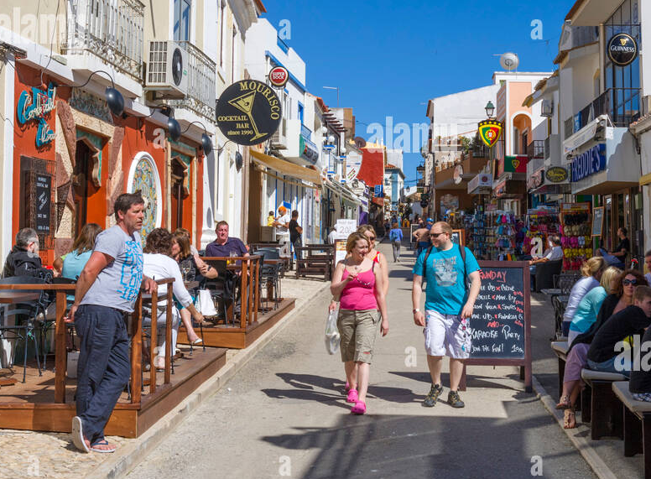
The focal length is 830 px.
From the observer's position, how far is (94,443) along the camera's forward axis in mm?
6313

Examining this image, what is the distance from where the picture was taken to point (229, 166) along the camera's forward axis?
20.0 metres

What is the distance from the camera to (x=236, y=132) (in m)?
15.7

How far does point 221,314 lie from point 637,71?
491 inches

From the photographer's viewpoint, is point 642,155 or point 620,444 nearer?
point 620,444

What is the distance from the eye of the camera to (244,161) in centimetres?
2162

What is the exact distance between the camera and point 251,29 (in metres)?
28.9

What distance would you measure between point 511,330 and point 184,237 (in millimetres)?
4295

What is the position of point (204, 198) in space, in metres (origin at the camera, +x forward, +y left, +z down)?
(17.62, 2.50, -0.87)

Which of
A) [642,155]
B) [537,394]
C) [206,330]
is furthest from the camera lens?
[642,155]

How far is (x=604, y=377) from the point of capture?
6713 millimetres

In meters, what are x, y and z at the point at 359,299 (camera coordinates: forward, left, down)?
(8.07, -0.33, 0.58)

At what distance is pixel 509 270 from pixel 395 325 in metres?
6.01

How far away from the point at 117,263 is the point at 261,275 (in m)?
8.23

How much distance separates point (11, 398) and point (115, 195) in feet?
17.5

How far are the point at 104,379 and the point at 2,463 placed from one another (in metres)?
0.84

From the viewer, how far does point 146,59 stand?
1327cm

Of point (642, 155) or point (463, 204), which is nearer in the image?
point (642, 155)

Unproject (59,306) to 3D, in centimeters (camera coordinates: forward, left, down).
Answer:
(663, 200, 50)

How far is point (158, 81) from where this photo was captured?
13.2 meters

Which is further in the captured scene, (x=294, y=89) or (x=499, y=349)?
(x=294, y=89)

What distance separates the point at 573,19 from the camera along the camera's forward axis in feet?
73.1

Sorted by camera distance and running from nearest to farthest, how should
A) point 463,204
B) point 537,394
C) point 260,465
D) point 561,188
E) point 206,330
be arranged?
point 260,465
point 537,394
point 206,330
point 561,188
point 463,204
